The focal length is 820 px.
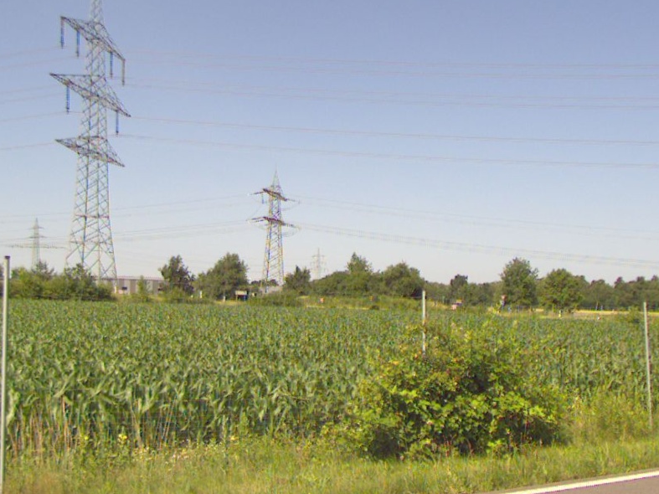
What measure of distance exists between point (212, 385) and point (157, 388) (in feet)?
3.56

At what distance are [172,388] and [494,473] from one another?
17.8ft

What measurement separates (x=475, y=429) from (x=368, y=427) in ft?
5.28

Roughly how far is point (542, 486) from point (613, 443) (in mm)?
2160

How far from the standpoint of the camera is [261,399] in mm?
11941

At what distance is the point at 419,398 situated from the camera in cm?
944

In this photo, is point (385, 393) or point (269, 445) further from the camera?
point (385, 393)

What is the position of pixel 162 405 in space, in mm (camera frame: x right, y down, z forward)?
(-2610, 2378, 12555)

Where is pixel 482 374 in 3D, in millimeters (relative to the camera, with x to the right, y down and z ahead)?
(1847, 1502, 10152)

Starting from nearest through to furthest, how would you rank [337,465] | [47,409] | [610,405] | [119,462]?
[119,462], [337,465], [47,409], [610,405]

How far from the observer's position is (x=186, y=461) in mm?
8180

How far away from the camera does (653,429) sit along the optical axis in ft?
38.7

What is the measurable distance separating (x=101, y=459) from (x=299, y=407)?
5.30m

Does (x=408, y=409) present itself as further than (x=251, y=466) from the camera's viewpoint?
Yes

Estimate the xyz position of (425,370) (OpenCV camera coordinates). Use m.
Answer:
(1.10, 1.39, 9.64)

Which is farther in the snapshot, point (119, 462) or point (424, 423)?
point (424, 423)

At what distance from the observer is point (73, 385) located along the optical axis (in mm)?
10897

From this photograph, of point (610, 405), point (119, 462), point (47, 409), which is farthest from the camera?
point (610, 405)

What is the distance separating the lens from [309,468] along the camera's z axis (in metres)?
7.87

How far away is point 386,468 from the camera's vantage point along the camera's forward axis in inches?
323

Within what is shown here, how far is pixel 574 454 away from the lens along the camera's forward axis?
9.15 meters

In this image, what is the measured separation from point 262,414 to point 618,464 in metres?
5.44

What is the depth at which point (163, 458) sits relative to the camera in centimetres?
945
